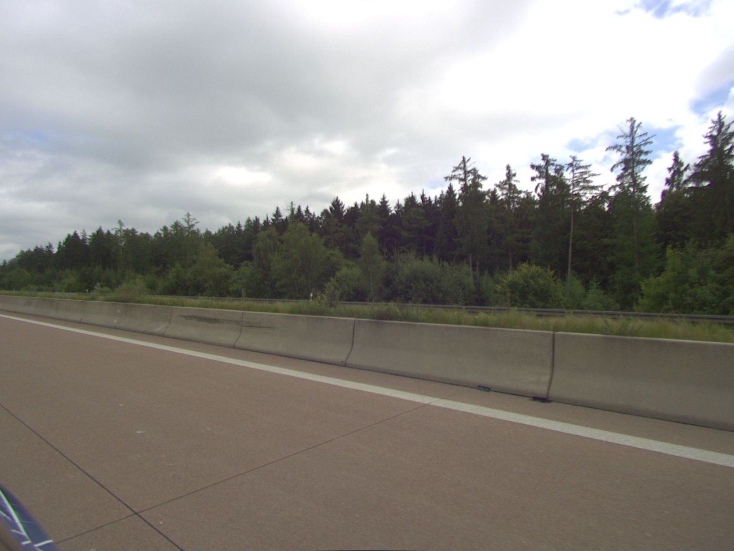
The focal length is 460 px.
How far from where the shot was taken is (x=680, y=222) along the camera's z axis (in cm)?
7423

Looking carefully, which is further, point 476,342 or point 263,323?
point 263,323

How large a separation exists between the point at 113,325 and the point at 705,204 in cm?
7427

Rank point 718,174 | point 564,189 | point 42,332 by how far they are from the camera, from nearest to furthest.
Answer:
point 42,332
point 718,174
point 564,189

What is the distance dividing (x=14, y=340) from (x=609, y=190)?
241ft

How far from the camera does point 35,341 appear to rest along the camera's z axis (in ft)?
39.3

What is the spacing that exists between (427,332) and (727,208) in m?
74.7

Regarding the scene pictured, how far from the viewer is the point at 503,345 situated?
20.2 feet

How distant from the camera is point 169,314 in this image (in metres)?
12.8

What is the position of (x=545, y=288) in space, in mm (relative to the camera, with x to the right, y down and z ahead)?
(13213, 893, 33799)

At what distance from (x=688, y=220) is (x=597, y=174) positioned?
18.4 metres

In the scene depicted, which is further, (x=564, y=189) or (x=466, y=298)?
(x=564, y=189)

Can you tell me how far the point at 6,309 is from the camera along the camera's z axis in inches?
1009

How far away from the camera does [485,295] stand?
175 feet

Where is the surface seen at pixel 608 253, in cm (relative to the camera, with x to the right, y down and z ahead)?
(3718, -326, 7030)

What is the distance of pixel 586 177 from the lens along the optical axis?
236ft

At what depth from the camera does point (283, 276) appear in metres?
63.3

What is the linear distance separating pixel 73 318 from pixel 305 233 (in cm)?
4777

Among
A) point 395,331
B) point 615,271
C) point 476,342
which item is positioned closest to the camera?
point 476,342

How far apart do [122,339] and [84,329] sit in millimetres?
3860

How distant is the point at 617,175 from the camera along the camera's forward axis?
6628 cm

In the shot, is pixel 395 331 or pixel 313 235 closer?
pixel 395 331

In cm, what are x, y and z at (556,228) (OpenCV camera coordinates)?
(3071, -737, 7381)
